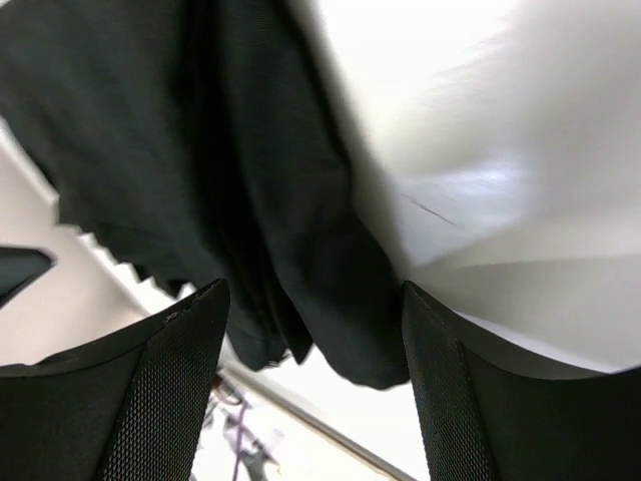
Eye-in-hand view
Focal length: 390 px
The real-world distance between the skirt at (250, 150) and pixel (206, 295) is approximately 48 millimeters.
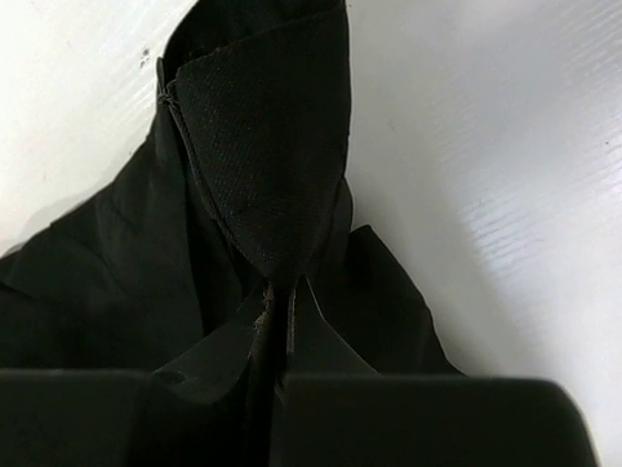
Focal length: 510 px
The real-world distance between pixel (501, 223) and the table at (552, 172) is approximately 33 millimeters.
